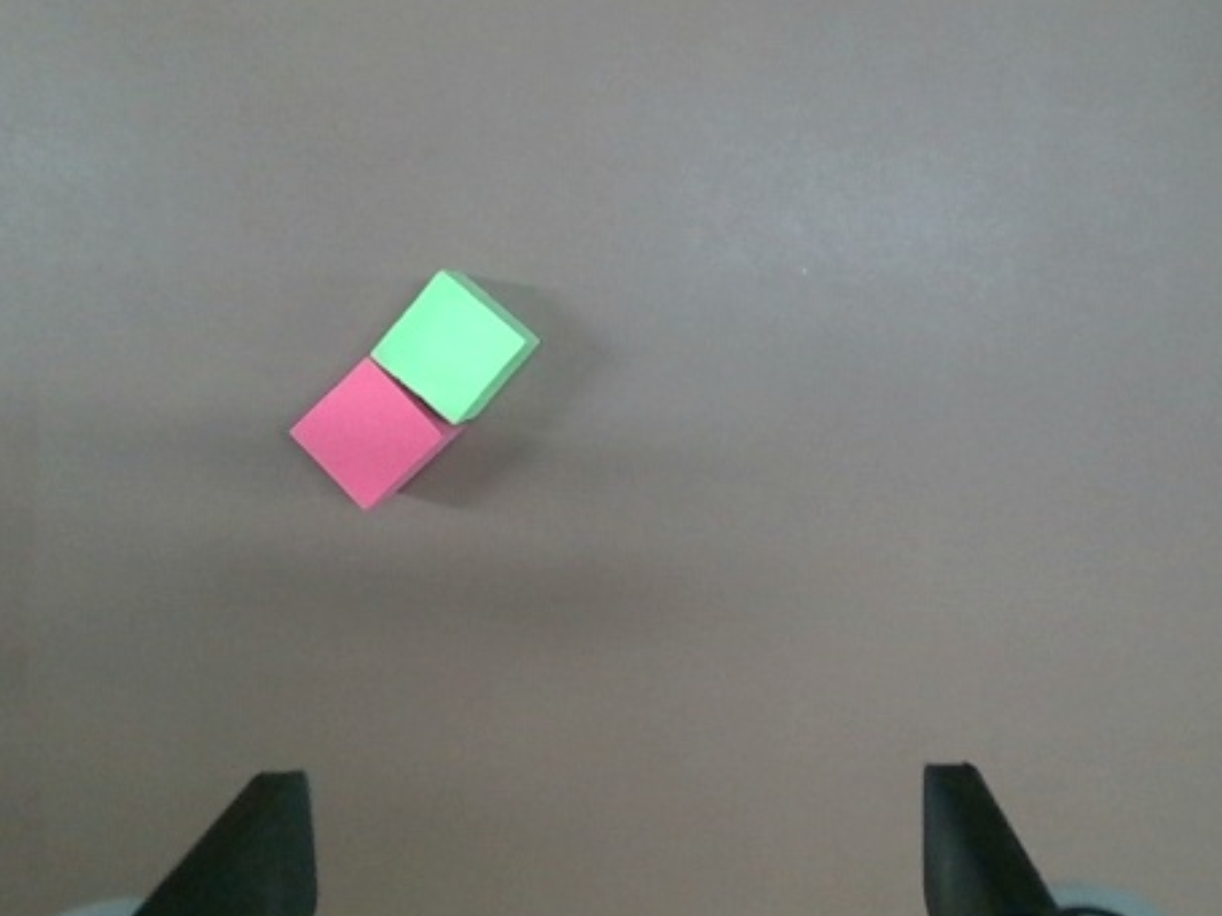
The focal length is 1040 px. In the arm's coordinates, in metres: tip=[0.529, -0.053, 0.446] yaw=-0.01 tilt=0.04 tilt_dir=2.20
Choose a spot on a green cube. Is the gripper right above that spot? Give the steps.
Green cube: pixel (457, 345)
Going straight down, the gripper lands at: (681, 438)
Offset right in the image ≈ -0.115 m
Offset up in the image ≈ 0.058 m
Image right, in the arm's axes = (cos(yaw), sin(yaw)) = (cos(-0.01), sin(-0.01)) = (1.000, -0.010)
Image up, in the arm's axes = (-sin(yaw), cos(yaw)) = (0.010, 1.000)
Move = offset right × image right + offset up × image up = -0.115 × (1.000, -0.010) + 0.058 × (0.010, 1.000) = (-0.114, 0.059) m
Target = tip + move = (0.529, -0.053) + (-0.114, 0.059) = (0.415, 0.006) m
Length of the move = √((-0.114)² + 0.059²) = 0.128 m
Lined up (within 0.02 m)? 0.128 ≥ 0.02, so no
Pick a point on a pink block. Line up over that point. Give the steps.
Pink block: pixel (369, 431)
Going straight down, the gripper lands at: (681, 438)
Offset right in the image ≈ -0.163 m
Offset up in the image ≈ 0.013 m
Image right, in the arm's axes = (cos(yaw), sin(yaw)) = (cos(-0.01), sin(-0.01)) = (1.000, -0.010)
Image up, in the arm's axes = (-sin(yaw), cos(yaw)) = (0.010, 1.000)
Move = offset right × image right + offset up × image up = -0.163 × (1.000, -0.010) + 0.013 × (0.010, 1.000) = (-0.163, 0.015) m
Target = tip + move = (0.529, -0.053) + (-0.163, 0.015) = (0.366, -0.038) m
Length of the move = √((-0.163)² + 0.015²) = 0.164 m
Lined up to begin with (within 0.02 m)? 0.164 ≥ 0.02, so no
